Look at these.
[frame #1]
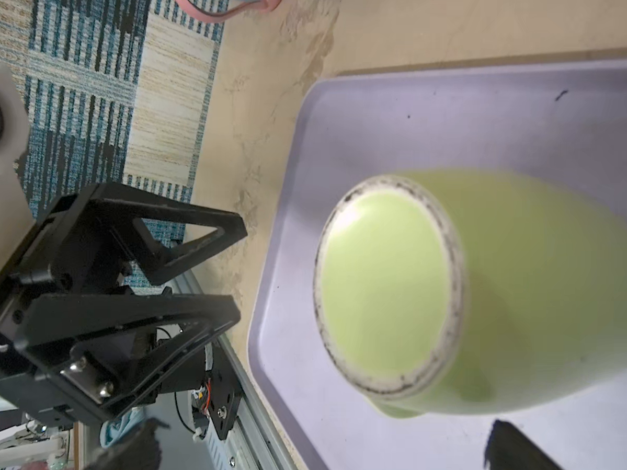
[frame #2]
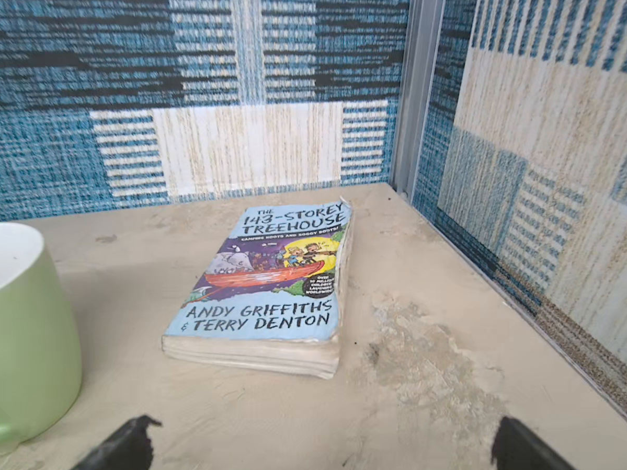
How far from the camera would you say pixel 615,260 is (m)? 0.277 m
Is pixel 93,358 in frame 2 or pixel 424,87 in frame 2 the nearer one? pixel 93,358 in frame 2
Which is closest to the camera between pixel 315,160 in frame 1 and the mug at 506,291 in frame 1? the mug at 506,291 in frame 1
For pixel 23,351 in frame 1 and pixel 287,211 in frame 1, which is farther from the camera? pixel 287,211 in frame 1
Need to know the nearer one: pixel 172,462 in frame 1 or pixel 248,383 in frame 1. pixel 248,383 in frame 1
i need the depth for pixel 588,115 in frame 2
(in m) 0.286 m
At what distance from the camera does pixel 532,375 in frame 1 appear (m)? 0.088 m
